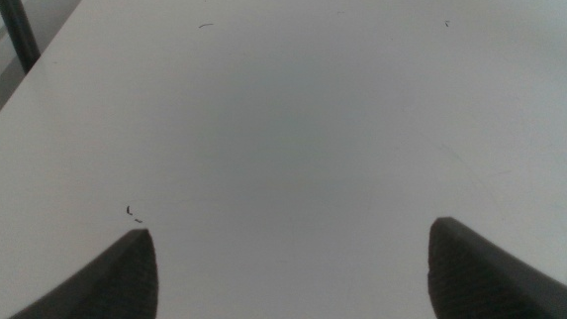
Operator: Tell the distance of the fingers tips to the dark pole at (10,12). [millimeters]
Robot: 382
